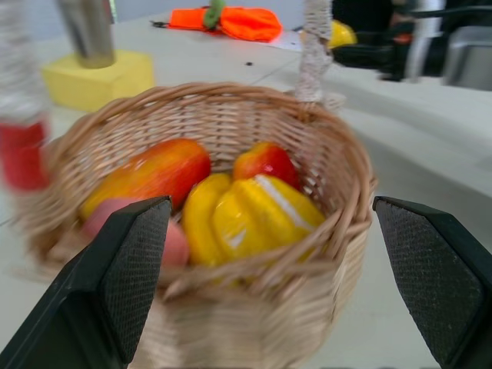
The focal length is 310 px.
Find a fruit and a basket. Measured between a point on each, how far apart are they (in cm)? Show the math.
Fruit: at (267, 157), depth ~ 23.9 cm
Basket: at (267, 322), depth ~ 12.7 cm
Gap across the image ~ 7.9 cm
Depth gap = 23.9 - 12.7 = 11.2 cm
Straight-line distance = sqrt(gap across the image**2 + depth gap**2) = sqrt(7.9**2 + 11.2**2) = 13.7 cm
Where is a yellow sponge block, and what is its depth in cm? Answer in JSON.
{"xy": [78, 88], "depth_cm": 37.7}
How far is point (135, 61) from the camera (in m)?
0.411
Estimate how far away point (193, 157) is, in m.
0.247
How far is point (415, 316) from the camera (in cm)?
8.0
